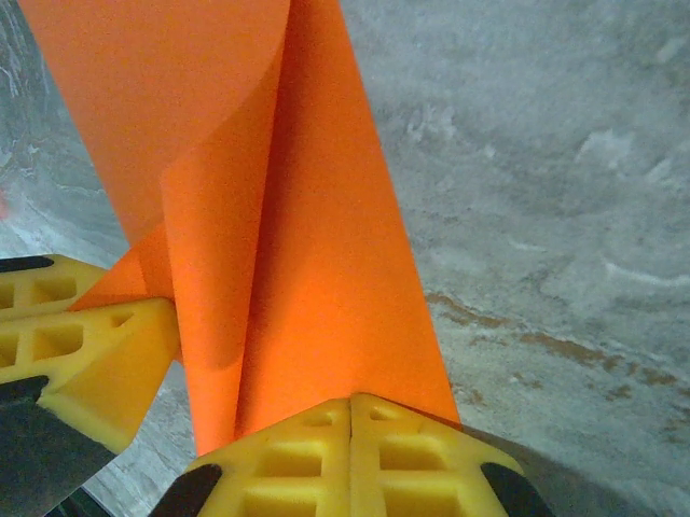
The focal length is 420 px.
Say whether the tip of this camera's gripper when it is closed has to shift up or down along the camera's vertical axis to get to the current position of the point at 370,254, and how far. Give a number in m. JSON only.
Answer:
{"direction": "up", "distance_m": 0.036}

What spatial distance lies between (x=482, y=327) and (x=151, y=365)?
3.57 inches

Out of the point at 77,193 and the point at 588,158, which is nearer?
the point at 588,158

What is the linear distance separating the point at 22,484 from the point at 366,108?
119mm

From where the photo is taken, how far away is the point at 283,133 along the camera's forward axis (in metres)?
0.08

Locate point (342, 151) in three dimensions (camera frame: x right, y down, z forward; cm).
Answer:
(-0.1, -1.8, 7.1)

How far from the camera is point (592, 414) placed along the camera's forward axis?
0.201 feet

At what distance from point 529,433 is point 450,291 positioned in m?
0.03

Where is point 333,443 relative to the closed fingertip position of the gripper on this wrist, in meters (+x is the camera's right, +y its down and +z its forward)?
(-0.003, -0.004, -0.023)

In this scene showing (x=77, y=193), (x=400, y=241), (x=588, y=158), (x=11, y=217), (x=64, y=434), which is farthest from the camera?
(x=11, y=217)

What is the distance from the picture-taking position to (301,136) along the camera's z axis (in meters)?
0.07

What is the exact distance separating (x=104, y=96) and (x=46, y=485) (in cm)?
10.3

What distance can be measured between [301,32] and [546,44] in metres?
0.04

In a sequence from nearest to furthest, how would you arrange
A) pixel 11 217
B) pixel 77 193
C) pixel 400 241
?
pixel 400 241, pixel 77 193, pixel 11 217

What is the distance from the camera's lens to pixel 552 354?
0.202 ft

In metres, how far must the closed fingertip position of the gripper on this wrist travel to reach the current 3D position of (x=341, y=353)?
0.02

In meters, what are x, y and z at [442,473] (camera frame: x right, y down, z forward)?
(0.014, 0.031, 0.061)

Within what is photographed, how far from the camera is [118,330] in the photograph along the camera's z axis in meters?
0.11

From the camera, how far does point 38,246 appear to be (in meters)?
0.20

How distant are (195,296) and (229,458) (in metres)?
0.04

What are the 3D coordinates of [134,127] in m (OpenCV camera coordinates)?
(-0.056, -0.034, 0.109)

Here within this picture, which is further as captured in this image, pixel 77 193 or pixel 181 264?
pixel 77 193

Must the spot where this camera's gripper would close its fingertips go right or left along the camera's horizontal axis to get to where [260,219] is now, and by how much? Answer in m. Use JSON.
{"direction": "left", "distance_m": 0.019}

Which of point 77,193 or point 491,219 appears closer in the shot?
point 491,219

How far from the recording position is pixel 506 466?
6.2 cm

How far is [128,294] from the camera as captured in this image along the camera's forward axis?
0.384ft

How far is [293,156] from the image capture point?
7.7 centimetres
